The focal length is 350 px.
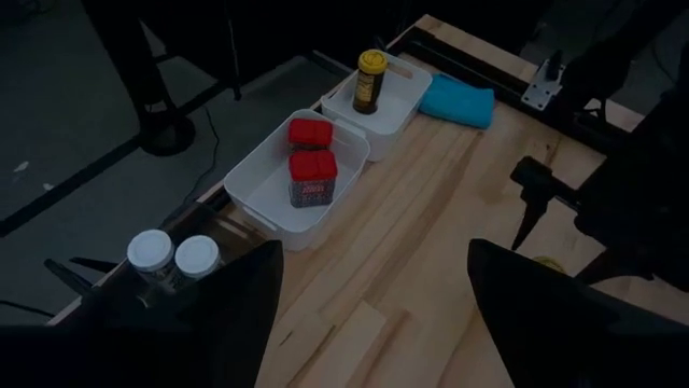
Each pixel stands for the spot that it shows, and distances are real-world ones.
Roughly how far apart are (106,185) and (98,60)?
2.833 ft

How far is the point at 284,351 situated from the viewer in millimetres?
439

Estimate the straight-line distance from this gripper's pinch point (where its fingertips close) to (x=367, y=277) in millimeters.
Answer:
407

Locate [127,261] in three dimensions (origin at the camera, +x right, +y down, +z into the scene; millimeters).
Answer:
(-260, 76, 410)

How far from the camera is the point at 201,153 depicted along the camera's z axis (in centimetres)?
158.8

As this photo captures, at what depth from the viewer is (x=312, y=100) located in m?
1.855

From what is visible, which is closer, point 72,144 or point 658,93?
point 72,144

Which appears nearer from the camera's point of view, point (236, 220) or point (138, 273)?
point (138, 273)

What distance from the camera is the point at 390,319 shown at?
475 mm

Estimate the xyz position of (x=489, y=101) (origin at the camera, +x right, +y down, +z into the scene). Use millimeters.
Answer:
(293, -196, 715)

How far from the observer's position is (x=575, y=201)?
36.0cm

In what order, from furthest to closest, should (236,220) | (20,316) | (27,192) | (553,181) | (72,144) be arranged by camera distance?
(72,144)
(27,192)
(20,316)
(236,220)
(553,181)

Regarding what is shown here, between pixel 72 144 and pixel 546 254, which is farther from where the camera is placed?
pixel 72 144

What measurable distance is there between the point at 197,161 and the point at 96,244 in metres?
0.508

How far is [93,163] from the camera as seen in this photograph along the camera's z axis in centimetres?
148.9

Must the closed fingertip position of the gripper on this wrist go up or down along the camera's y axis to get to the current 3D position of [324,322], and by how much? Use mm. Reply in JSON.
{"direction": "down", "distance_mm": 149}

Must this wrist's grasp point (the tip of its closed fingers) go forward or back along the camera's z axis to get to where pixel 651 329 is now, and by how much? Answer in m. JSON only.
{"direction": "back", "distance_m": 0.053}

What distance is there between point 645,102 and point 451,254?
254.0 cm

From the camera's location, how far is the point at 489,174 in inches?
25.17

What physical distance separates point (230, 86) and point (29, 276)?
3.794 feet

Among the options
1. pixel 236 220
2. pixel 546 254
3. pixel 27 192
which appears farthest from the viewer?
pixel 27 192

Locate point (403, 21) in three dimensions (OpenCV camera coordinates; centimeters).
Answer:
(24.0, -74.9, 147.9)

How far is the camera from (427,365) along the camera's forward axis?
1.472 feet

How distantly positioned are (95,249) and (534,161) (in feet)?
4.864

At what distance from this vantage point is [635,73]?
94.50 inches

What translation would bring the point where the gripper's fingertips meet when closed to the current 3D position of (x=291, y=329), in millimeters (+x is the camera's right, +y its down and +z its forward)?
(-83, 154, 346)

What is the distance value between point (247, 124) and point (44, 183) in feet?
2.831
